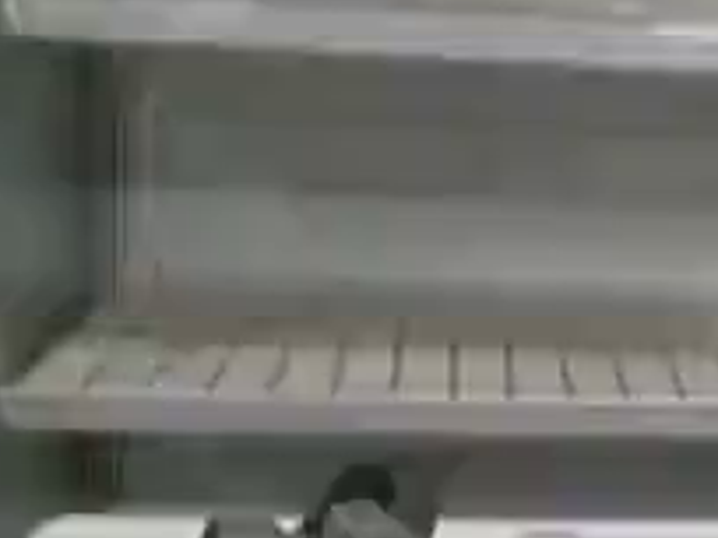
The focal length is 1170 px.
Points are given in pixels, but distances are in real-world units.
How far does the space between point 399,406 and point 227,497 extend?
1.472ft

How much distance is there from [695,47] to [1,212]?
681mm

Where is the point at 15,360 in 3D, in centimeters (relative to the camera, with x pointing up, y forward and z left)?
(-8.7, 125.2, 32.6)

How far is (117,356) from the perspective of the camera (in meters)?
1.269

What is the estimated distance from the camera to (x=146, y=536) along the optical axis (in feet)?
2.501

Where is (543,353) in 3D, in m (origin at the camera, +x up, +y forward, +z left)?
(-0.092, 1.268, -0.204)

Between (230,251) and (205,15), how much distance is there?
46.8 cm

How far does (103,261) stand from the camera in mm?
1497

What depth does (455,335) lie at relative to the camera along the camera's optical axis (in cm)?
133.0

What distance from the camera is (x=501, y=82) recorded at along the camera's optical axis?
4.667ft

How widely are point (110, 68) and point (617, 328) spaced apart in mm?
670

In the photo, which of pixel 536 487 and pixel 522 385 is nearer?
pixel 522 385

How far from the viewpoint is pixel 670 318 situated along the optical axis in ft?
4.520

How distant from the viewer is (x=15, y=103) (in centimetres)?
123.4

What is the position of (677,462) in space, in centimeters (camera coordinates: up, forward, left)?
(-25.2, 147.6, -41.2)

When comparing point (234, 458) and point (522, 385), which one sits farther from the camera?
point (234, 458)

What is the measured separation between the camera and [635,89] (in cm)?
140.9

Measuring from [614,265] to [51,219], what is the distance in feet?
2.166

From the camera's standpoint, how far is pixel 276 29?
1088mm

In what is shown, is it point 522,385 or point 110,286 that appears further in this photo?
point 110,286

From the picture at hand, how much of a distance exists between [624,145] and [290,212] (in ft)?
1.387
